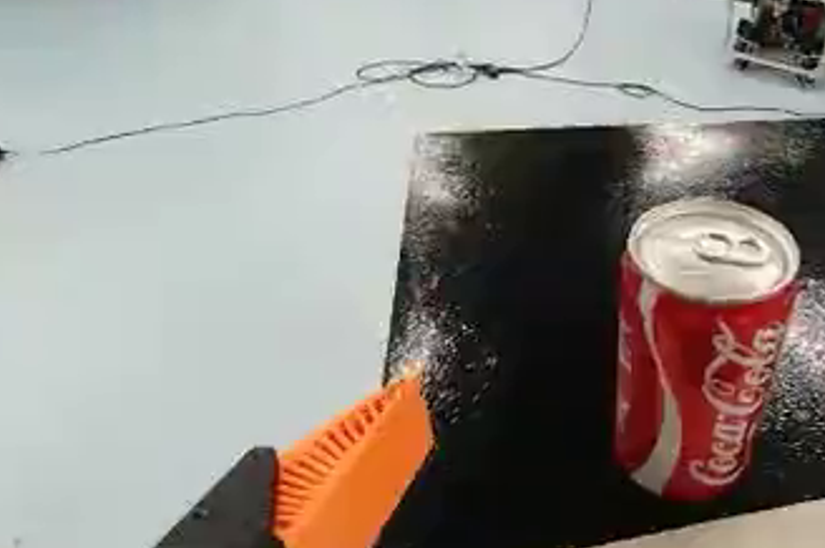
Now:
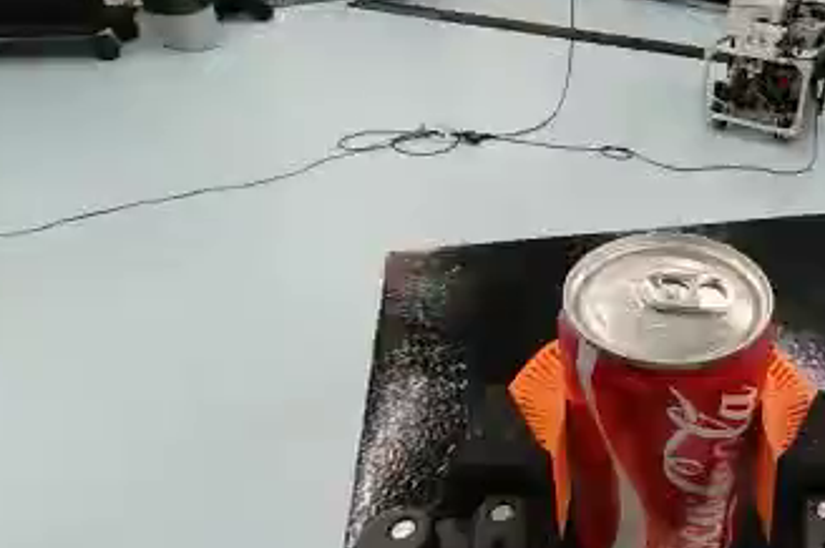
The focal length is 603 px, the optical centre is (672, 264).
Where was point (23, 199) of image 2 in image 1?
[49, 121]
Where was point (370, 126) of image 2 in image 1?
[388, 57]
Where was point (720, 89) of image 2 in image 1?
[744, 27]
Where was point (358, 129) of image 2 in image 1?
[375, 59]
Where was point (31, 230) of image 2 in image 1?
[59, 149]
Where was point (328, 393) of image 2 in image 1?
[351, 313]
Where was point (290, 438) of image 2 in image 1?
[316, 353]
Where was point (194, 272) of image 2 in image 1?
[219, 195]
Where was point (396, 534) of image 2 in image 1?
moved
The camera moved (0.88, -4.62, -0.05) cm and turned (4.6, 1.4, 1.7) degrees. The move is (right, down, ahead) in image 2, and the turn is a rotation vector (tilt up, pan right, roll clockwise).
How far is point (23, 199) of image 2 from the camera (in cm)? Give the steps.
Match in image 1: (49, 121)
Lens distortion: too large to triangulate
Depth by eye ≈ 193.2 cm
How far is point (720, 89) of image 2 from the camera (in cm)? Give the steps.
Match in image 1: (744, 27)
Lens distortion: small
With the camera's turn undone = (744, 27) rotated by (-4.6, -1.4, -1.7) degrees = (721, 80)
Parallax in y = 80 - 89 = -9 px, too small to triangulate
Depth by eye ≈ 302.7 cm
